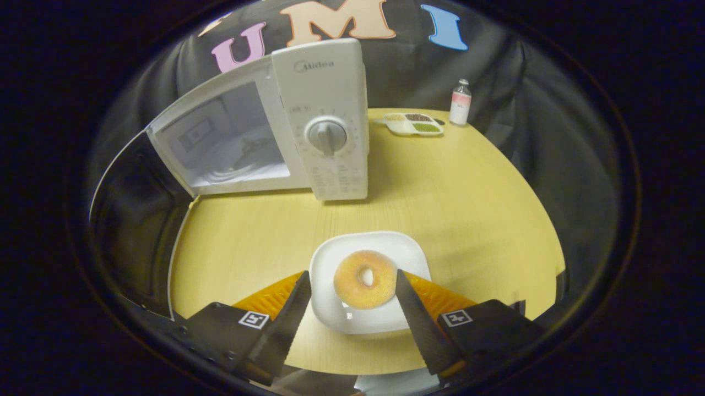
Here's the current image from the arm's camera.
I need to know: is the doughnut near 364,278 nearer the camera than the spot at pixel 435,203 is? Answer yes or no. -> yes
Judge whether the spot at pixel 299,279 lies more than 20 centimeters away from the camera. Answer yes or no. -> no
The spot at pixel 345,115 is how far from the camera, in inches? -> 6.0 inches
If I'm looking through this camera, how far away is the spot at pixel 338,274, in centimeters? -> 18.2 centimeters
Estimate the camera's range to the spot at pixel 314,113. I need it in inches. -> 5.9 inches
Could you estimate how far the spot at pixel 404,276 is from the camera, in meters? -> 0.132 meters
